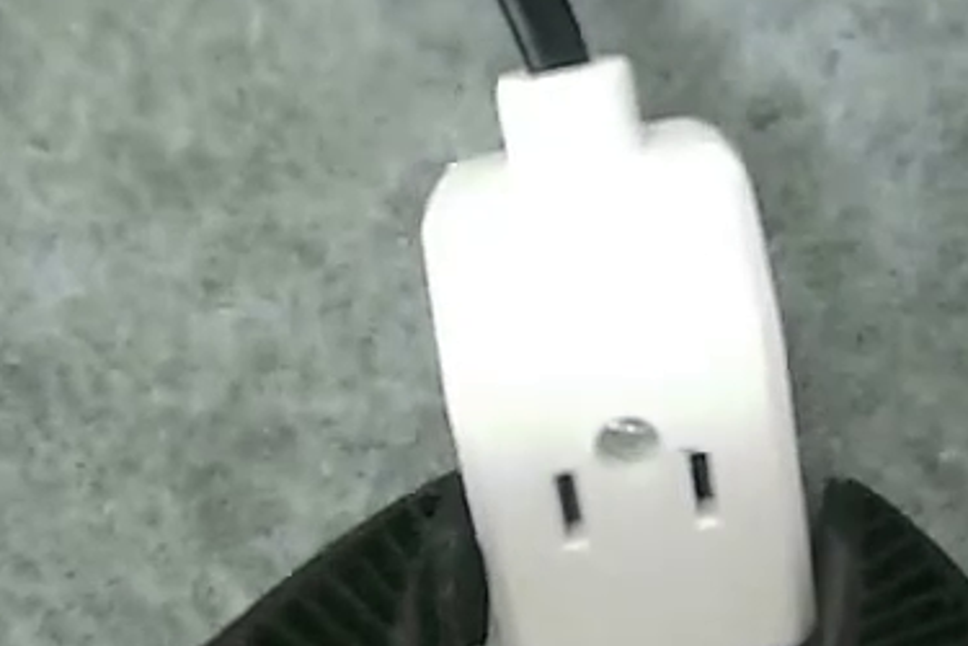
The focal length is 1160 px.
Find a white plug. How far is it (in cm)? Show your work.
Position in the image: (607, 321)
Endpoints: (448, 395), (781, 340)
Size in pixels = √((781 − 448)² + (395 − 340)²) = 338 px
True size ≈ 2.9 cm
Depth = focal length × true size ÷ size in pixels = 1160 × 2.9 ÷ 338 = 10.0 cm
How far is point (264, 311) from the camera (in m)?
0.120
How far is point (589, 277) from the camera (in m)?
0.098
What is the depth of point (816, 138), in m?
0.115
